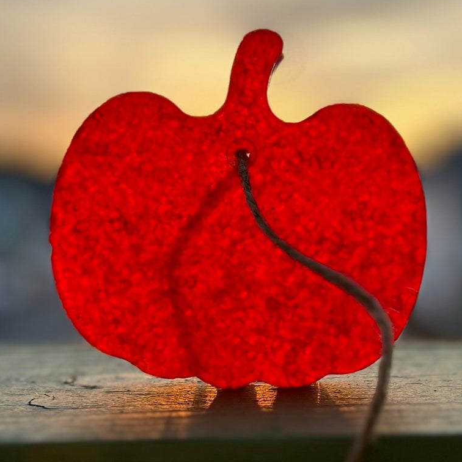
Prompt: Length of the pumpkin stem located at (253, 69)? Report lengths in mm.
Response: 17 millimeters

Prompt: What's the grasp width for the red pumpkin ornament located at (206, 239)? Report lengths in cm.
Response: 7.2 centimeters

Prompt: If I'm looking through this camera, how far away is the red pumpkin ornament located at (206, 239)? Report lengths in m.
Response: 0.251 meters

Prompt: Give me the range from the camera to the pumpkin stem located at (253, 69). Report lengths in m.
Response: 0.254 meters

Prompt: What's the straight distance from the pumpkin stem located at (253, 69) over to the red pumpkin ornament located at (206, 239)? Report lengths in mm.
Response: 36 millimeters

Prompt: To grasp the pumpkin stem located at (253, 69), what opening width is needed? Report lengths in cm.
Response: 0.8 centimeters

